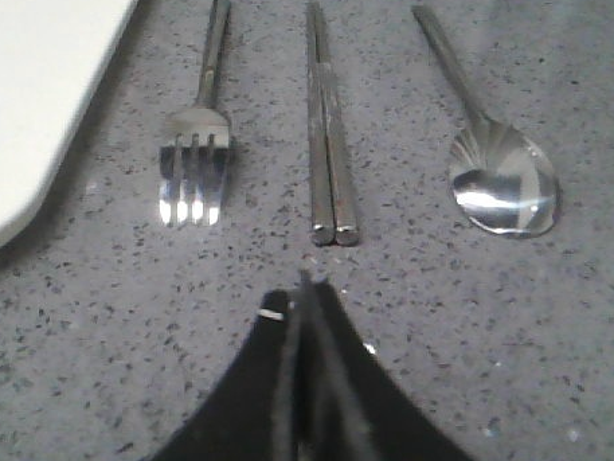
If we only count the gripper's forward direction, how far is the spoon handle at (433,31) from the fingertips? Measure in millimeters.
232 mm
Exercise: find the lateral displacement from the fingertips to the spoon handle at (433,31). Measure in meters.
right 0.066 m
